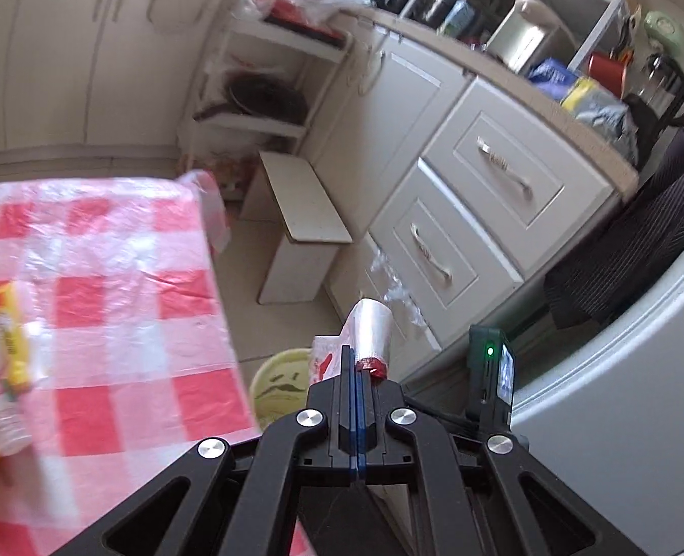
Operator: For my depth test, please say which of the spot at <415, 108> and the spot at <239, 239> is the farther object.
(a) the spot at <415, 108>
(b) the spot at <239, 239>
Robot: (b) the spot at <239, 239>
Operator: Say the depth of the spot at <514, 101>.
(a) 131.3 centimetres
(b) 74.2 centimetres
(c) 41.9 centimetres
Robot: (c) 41.9 centimetres
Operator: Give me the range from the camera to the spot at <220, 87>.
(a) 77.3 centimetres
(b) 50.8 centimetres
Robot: (a) 77.3 centimetres
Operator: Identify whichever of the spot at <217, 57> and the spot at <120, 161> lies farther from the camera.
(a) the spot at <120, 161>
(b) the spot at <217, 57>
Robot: (a) the spot at <120, 161>
